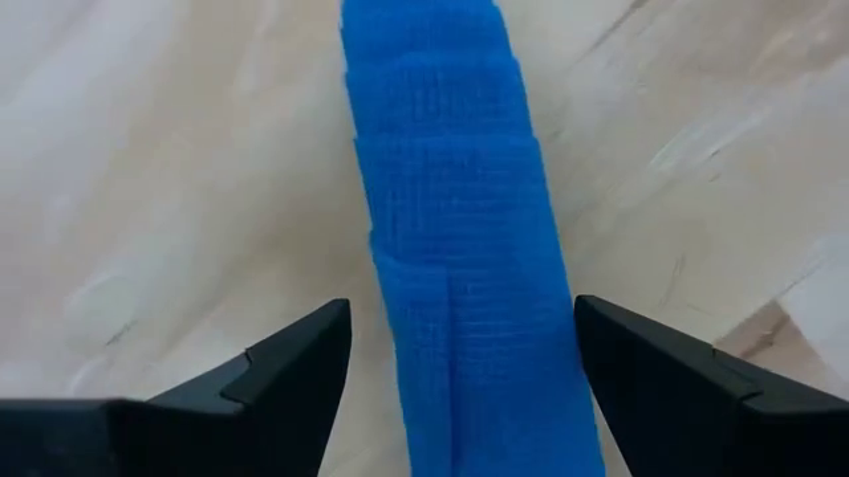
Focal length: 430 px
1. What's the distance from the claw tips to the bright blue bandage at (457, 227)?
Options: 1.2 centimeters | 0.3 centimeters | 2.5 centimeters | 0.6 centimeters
2.5 centimeters
